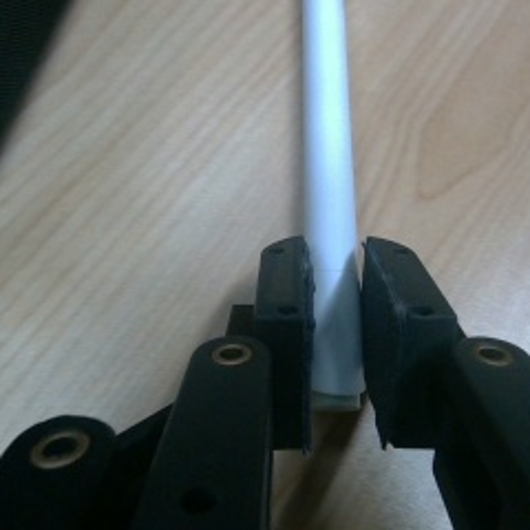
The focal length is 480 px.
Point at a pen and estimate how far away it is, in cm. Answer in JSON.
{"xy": [330, 188], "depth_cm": 10.4}
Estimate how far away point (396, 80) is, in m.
0.146
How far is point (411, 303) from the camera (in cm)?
7.6
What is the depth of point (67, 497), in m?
0.051
